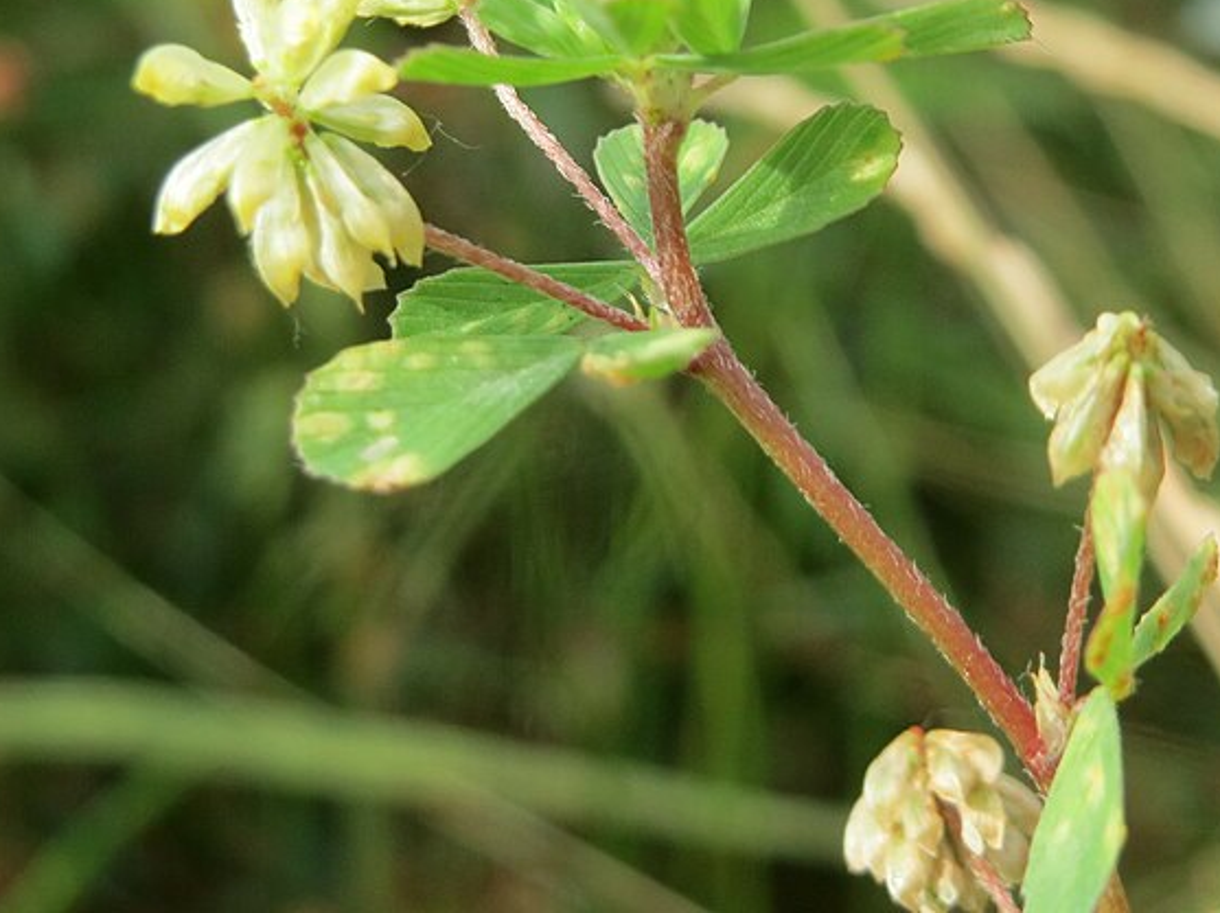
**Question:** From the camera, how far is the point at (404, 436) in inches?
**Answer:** 3 inches.

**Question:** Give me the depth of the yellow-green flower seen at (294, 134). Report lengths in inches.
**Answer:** 3 inches.

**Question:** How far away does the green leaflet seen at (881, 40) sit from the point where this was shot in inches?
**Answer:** 3 inches.

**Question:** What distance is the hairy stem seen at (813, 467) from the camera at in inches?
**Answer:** 3 inches.

